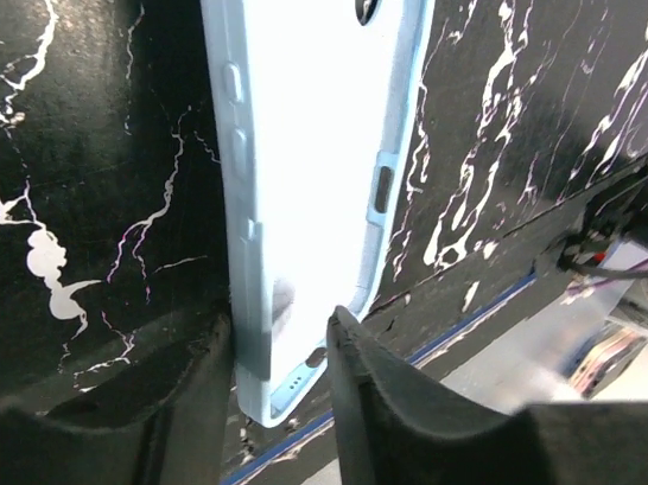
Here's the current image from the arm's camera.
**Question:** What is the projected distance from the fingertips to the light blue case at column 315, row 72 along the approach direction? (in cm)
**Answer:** 3.1 centimetres

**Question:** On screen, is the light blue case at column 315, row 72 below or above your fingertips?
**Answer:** above

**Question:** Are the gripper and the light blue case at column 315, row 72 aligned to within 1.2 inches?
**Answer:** no

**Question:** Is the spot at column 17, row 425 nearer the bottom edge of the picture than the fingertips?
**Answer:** yes

